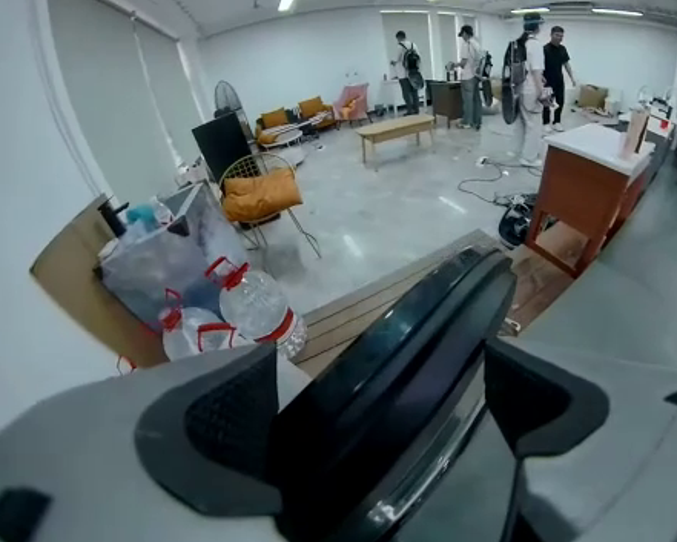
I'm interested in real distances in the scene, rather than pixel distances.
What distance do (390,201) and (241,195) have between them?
126.6cm

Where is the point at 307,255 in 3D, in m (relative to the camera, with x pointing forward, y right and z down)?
(1.782, -0.233, -0.114)

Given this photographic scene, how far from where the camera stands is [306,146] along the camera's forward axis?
13.543 ft

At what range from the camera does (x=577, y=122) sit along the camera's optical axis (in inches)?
101.69

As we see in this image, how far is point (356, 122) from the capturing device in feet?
15.63

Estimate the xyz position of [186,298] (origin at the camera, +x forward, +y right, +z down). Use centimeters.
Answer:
(97.9, -66.6, 13.6)

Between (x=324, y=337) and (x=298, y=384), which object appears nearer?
(x=298, y=384)

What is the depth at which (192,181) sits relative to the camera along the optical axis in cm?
247.0

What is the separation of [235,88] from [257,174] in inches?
152.30

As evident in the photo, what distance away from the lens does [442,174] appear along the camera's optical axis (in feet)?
7.06

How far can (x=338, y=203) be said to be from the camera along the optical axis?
224.8 cm

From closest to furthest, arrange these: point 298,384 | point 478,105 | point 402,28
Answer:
point 298,384 → point 478,105 → point 402,28

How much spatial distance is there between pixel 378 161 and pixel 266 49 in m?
3.90

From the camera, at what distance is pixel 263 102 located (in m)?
4.30

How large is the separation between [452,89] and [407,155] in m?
1.73

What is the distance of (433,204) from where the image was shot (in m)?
1.82

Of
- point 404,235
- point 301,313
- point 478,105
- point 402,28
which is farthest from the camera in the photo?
point 402,28

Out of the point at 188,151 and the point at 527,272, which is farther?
the point at 188,151

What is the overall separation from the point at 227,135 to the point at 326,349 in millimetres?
1784

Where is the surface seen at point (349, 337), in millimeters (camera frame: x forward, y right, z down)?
(1106, 46, 313)

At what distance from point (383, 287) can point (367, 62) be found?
19.021 ft

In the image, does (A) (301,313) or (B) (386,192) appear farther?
(B) (386,192)

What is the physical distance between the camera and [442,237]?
152.7 cm
